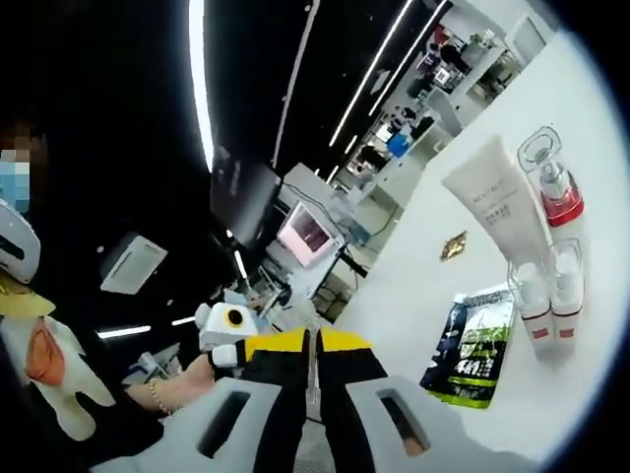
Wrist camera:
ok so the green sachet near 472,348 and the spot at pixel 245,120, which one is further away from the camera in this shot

The spot at pixel 245,120.

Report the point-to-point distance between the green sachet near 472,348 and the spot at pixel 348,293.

2.09 m.

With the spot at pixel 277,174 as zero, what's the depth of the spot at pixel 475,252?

-0.36 m.

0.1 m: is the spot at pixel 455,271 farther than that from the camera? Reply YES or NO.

YES.

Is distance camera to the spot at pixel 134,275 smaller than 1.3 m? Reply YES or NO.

NO.

